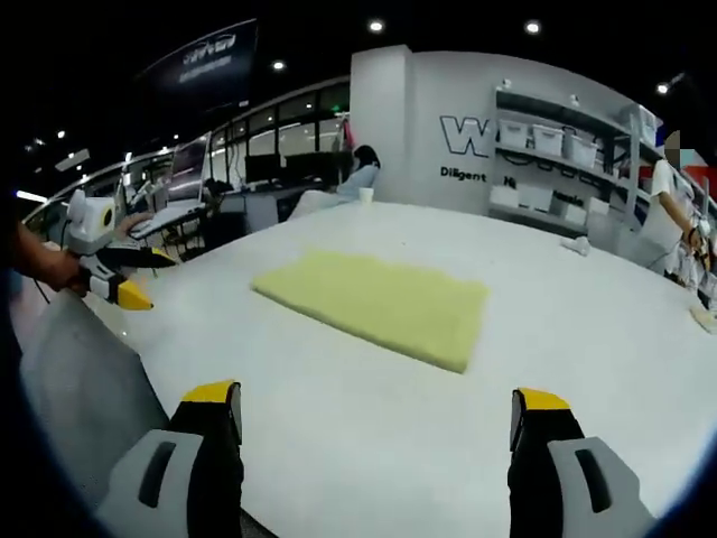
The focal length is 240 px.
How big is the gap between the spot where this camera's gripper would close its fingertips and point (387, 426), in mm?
90

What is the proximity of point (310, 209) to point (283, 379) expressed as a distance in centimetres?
213.5

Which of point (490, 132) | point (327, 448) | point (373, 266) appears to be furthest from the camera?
point (490, 132)

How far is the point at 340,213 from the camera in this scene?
93.4 centimetres

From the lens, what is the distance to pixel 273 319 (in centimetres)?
31.3

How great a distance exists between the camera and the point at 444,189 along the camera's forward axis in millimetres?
2523

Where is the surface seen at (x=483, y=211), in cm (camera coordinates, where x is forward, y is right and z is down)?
(240.8, 126.8, -78.6)

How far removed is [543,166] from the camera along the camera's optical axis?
1.854m

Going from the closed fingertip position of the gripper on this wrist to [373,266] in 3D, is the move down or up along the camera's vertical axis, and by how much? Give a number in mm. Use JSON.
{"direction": "up", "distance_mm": 83}

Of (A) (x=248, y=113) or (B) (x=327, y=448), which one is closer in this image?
(B) (x=327, y=448)

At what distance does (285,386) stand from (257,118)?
535.7 centimetres

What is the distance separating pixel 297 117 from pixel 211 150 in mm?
3065

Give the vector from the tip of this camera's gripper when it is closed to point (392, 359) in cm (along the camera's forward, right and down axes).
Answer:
(12.8, 1.2, 3.3)

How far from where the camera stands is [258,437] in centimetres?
15.9

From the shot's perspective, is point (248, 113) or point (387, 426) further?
point (248, 113)

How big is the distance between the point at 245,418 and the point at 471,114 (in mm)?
2961

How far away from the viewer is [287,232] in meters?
0.702

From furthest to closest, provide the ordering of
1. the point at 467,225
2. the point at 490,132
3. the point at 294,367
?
the point at 490,132, the point at 467,225, the point at 294,367

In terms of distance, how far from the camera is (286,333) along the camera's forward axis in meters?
0.289

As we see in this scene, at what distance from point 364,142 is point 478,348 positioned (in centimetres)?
277.5

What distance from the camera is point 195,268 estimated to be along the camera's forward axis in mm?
470

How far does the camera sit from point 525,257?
0.557 metres

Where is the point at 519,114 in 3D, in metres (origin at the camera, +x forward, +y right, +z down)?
(1.710, 1.586, -1.781)

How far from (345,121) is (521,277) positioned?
2.700 meters

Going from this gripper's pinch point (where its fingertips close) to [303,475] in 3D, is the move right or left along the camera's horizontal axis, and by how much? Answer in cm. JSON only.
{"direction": "left", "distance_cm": 6.5}

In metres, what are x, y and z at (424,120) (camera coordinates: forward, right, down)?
(2.254, 0.606, -1.857)
